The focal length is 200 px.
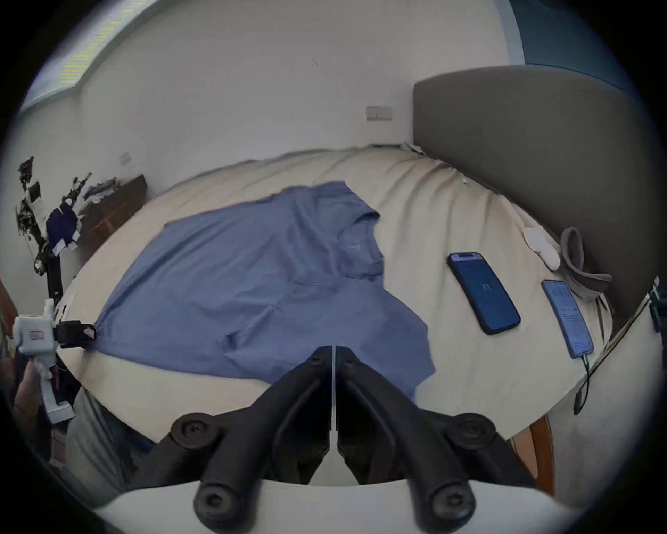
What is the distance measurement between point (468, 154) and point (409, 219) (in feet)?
2.01

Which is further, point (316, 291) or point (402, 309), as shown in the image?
point (316, 291)

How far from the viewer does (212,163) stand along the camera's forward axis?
3.893ft

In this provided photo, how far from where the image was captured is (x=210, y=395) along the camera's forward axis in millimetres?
161

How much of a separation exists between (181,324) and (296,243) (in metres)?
0.24

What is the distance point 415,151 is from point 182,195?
1.40 m

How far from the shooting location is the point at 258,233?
40.0 cm

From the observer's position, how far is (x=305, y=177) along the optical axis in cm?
68.5

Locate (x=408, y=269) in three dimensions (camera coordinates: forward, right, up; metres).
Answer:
(0.285, 0.113, -0.004)

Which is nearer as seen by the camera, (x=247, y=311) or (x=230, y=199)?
(x=247, y=311)

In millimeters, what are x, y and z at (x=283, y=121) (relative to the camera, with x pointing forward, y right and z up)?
(1060, -332, 977)

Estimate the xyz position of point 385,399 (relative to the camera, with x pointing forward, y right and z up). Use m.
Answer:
(0.060, 0.019, -0.048)

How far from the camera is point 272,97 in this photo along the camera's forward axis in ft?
3.08

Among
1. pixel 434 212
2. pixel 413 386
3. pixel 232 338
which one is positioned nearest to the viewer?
pixel 413 386

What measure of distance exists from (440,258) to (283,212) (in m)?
0.36

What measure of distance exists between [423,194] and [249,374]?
0.56 metres

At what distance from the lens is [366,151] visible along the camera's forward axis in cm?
106.6

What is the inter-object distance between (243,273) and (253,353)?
6.31 inches

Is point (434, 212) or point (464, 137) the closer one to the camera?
point (434, 212)

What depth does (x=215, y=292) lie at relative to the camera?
0.28m

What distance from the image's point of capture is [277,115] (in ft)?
3.37

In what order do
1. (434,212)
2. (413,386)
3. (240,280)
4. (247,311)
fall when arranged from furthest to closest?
(434,212) > (240,280) > (247,311) > (413,386)

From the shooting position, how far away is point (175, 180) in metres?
1.21
